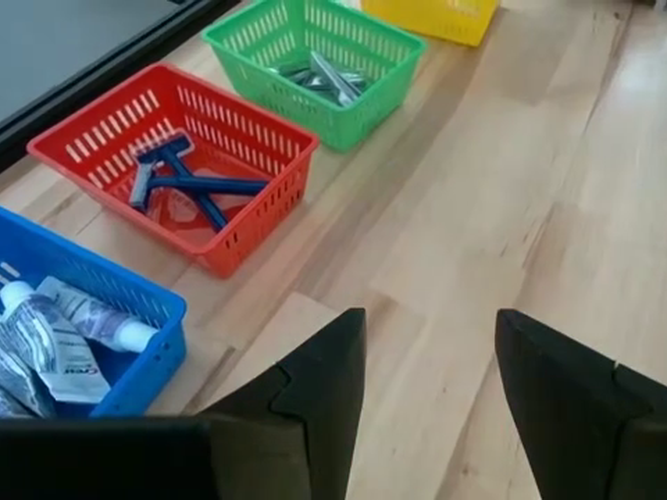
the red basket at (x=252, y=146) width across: 0.15 meters
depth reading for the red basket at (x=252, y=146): 0.33 meters
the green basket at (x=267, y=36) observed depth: 0.40 meters
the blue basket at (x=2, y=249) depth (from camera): 0.27 meters
